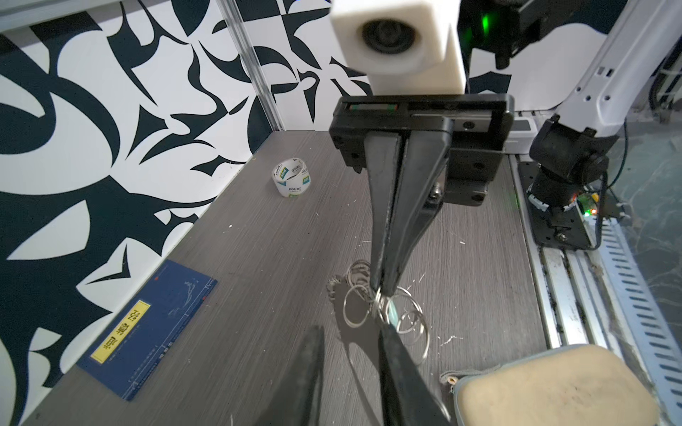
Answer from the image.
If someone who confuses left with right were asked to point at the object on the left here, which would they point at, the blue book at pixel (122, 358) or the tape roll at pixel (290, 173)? The tape roll
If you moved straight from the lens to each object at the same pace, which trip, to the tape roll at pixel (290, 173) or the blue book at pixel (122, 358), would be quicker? The blue book
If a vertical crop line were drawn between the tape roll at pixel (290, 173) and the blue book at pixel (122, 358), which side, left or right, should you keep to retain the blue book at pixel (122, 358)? Left
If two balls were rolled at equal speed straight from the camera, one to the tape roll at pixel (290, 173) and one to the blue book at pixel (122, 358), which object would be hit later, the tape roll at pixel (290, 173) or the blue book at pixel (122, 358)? The tape roll
